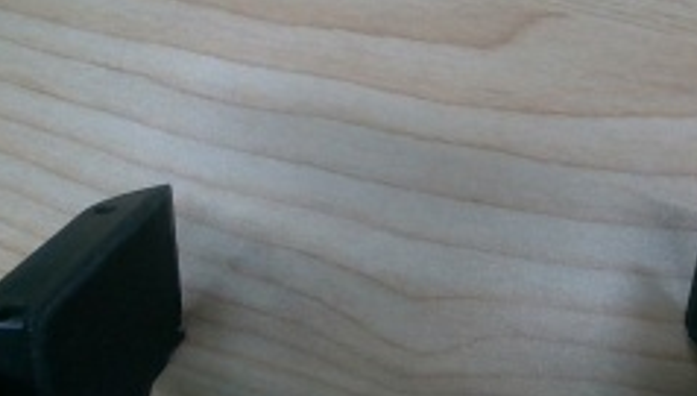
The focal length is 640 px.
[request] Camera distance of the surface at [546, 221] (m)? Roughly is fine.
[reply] 0.11 m.
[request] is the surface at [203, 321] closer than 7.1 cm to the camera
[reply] No.
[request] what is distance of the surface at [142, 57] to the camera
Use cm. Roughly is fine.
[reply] 13 cm.
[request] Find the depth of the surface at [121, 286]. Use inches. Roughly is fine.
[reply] 3 in.
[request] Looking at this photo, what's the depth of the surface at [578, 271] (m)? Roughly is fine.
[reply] 0.10 m.
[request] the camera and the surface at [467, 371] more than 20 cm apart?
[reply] No.
